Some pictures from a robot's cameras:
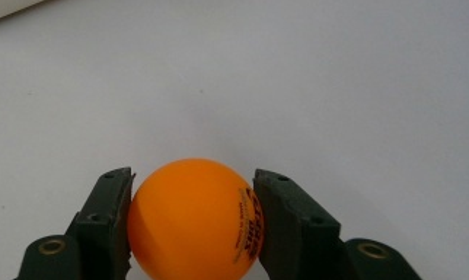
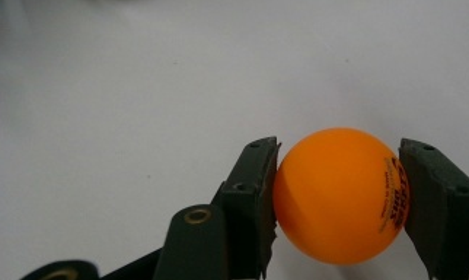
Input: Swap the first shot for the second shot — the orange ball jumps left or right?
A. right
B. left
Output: A
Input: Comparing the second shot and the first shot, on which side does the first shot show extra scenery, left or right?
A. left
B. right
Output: B
